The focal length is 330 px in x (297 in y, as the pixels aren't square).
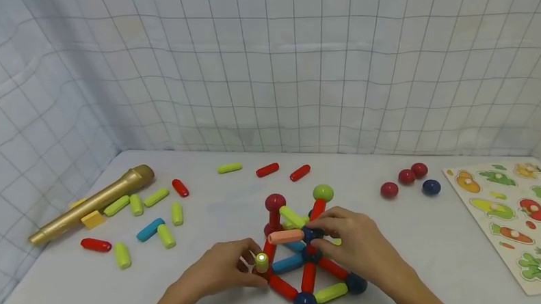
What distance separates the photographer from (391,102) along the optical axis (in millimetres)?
620

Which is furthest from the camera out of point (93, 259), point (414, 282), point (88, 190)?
point (88, 190)

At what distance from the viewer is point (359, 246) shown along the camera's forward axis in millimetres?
388

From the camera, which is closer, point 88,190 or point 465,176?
point 465,176

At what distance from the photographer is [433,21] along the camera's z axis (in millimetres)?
506

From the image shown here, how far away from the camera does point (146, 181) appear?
71.4 centimetres

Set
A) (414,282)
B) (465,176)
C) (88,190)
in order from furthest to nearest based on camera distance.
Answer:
(88,190) > (465,176) > (414,282)

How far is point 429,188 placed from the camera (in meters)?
0.629

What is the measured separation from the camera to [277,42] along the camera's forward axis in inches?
21.93

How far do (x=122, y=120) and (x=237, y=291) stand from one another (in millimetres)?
474

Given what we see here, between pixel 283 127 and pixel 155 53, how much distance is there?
28.9 centimetres

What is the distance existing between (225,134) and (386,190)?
36.9 centimetres

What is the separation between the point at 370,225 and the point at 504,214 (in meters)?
0.360

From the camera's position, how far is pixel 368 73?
582 millimetres

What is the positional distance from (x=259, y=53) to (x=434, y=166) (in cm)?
45.7

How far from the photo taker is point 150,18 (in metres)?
0.564

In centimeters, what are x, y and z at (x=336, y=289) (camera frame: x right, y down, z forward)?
(10.0, 23.0, 48.9)

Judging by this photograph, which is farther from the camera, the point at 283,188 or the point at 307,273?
the point at 283,188

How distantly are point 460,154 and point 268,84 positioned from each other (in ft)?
1.552

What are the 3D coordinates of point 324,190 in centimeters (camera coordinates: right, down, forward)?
(8.9, 7.0, 53.0)

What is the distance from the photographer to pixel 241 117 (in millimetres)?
691

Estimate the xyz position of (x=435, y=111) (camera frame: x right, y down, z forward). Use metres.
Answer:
(0.336, -0.090, 0.632)

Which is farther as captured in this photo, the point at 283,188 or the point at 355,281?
the point at 283,188
